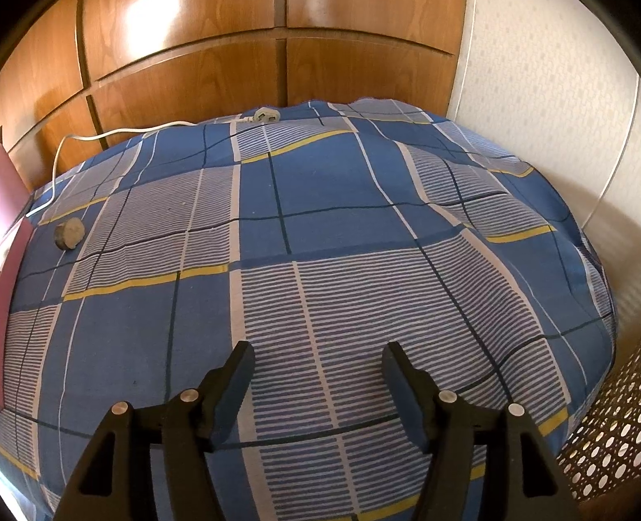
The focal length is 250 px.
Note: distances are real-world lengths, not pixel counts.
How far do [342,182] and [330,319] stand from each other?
0.141m

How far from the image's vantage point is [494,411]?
58 millimetres

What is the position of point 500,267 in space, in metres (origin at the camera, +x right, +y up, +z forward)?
(0.117, -0.002, 0.134)

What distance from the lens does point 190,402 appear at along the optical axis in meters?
0.064

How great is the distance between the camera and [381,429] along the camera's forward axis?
89mm

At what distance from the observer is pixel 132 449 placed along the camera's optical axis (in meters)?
0.041

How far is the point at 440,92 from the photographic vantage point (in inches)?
17.12

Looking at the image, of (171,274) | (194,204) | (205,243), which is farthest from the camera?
(194,204)

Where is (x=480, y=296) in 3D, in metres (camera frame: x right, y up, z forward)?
(0.100, -0.021, 0.134)

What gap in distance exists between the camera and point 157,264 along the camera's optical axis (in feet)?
0.508

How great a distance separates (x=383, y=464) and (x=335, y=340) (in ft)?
0.217

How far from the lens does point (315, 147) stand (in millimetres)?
242

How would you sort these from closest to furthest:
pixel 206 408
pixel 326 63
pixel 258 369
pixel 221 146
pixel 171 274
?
pixel 206 408, pixel 258 369, pixel 171 274, pixel 221 146, pixel 326 63

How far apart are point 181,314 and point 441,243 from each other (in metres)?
0.182

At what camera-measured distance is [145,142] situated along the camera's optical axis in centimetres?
29.8

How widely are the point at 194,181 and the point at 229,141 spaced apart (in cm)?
7.1

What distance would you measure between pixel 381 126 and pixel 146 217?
1.112ft

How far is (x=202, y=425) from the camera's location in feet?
0.188

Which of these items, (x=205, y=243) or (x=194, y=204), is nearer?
(x=205, y=243)

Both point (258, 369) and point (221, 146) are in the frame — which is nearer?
point (258, 369)

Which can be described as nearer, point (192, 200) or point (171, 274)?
point (171, 274)

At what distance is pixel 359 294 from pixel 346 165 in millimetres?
145

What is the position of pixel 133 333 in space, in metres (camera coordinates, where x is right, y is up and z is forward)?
(-0.112, -0.042, 0.117)
